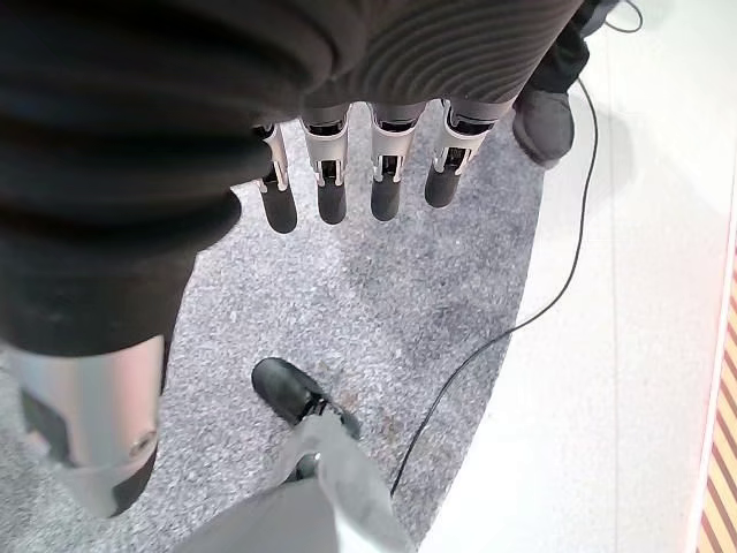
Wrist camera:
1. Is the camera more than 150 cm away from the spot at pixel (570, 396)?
No.
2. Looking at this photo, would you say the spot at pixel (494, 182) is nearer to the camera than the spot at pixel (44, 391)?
No.
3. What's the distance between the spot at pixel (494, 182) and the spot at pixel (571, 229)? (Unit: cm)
18.3 cm.
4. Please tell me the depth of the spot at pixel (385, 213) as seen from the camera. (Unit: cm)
19.6 cm.
